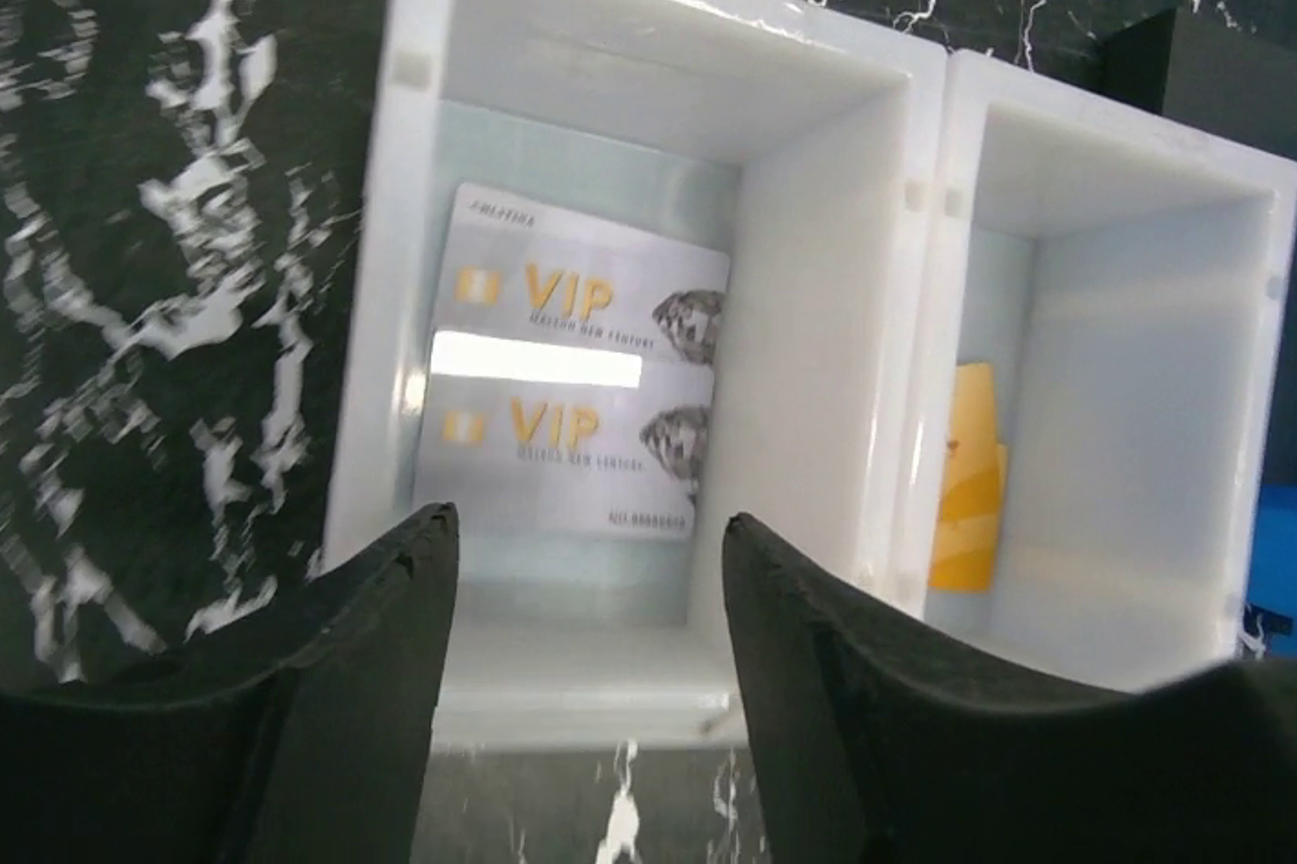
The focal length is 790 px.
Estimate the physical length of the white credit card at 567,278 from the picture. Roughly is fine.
3 inches.
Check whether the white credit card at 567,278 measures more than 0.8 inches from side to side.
Yes.
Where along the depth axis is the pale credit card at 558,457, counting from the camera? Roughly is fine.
9 inches.
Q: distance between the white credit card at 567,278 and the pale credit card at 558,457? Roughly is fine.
2 inches.
